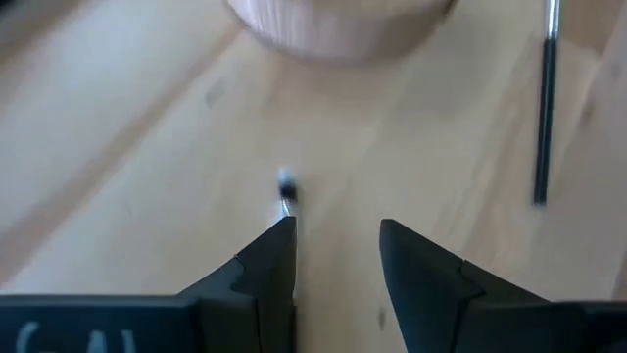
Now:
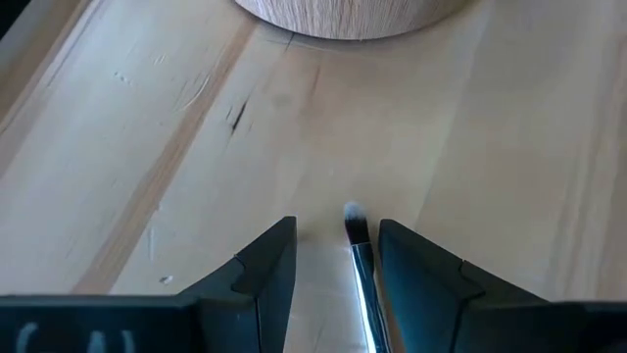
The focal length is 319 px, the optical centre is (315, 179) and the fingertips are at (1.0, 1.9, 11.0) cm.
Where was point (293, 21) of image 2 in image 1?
[275, 33]
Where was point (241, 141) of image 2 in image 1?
[214, 116]
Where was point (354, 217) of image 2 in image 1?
[286, 182]
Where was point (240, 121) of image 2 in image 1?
[218, 101]
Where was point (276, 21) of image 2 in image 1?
[260, 30]
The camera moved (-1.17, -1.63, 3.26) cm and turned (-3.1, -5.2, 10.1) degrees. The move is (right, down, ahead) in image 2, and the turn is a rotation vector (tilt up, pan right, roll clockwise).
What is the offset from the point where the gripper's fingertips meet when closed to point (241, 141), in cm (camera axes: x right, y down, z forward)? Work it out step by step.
Same point in image 1: (214, 116)
Lens distortion: small
Corrected for the turn = (214, 116) rotated by (3.1, 5.2, -10.1) degrees = (233, 116)
Disparity in y = 116 − 141 = -25 px
Pixels from centre = 116 − 179 = -63 px
Depth = (focal length × move down − pixels from centre × move ahead) ÷ disparity = (319 × (-1.63) − (-63) × 3.26) ÷ (-25) = (-519.97 − (-205.38)) ÷ (-25) = -314.59 ÷ (-25) = 12.6 cm
Right of the camera = (x − centre x) × depth ÷ focal length = (241 − 315) × 12.6 ÷ 319 = -2.9 cm
Down from the camera = (y − centre y) × depth ÷ focal length = (141 − 179) × 12.6 ÷ 319 = -1.5 cm
From the fingertips = (right, down, depth) − fingertips = (-2.9, -1.5, 12.6) − (1.0, 1.9, 11.0) = (-3.9, -3.4, 1.6) cm
Is that point where the fingertips would close? no
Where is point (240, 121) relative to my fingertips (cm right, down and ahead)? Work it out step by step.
Same point in image 1: (218, 101)
Lens distortion: small
Corrected for the turn = (218, 101) rotated by (3.1, 5.2, -10.1) degrees = (234, 100)
Disparity in y = 100 − 121 = -21 px
Pixels from centre = 100 − 179 = -79 px
Depth = (focal length × move down − pixels from centre × move ahead) ÷ disparity = (319 × (-1.63) − (-79) × 3.26) ÷ (-21) = (-519.97 − (-257.54)) ÷ (-21) = -262.43 ÷ (-21) = 12.5 cm
Right of the camera = (x − centre x) × depth ÷ focal length = (240 − 315) × 12.5 ÷ 319 = -2.9 cm
Down from the camera = (y − centre y) × depth ÷ focal length = (121 − 179) × 12.5 ÷ 319 = -2.3 cm
From the fingertips = (right, down, depth) − fingertips = (-2.9, -2.3, 12.5) − (1.0, 1.9, 11.0) = (-3.9, -4.2, 1.5) cm
Is that point where the fingertips would close? no
